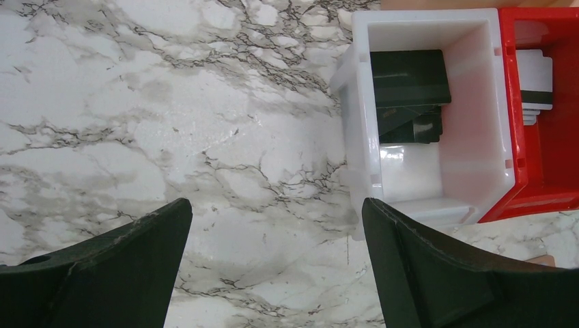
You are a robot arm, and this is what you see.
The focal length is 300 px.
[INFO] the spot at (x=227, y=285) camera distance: 27.6 cm
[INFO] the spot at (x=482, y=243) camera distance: 31.1 cm
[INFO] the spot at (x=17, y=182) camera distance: 25.3 cm
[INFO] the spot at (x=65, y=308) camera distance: 6.5 cm
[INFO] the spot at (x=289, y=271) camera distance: 28.4 cm
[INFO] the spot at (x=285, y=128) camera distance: 28.5 cm
